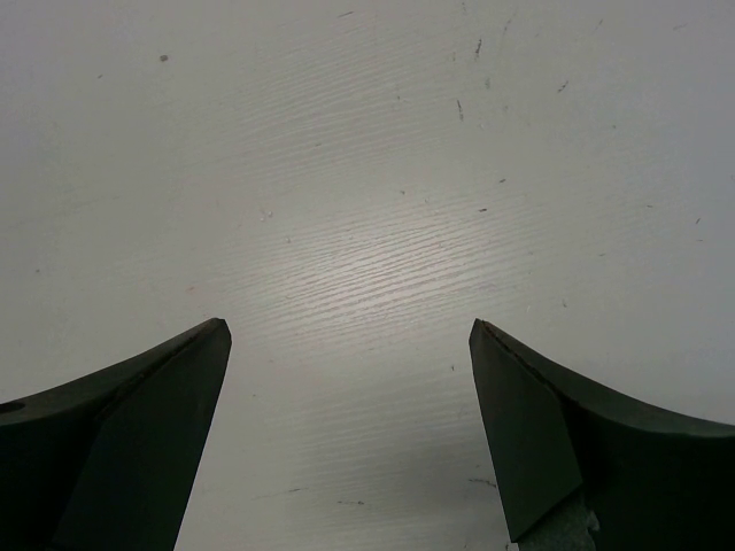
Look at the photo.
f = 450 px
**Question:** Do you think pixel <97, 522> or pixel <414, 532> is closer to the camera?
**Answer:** Pixel <97, 522>

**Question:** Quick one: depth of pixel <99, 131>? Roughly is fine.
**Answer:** 34 cm

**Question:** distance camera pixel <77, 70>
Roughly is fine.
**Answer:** 35 cm

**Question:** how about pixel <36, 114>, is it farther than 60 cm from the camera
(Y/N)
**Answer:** N

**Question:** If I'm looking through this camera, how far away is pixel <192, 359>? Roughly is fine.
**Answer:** 12 cm

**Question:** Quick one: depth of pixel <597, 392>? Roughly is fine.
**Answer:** 9 cm

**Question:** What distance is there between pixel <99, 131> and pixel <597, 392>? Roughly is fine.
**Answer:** 38 cm

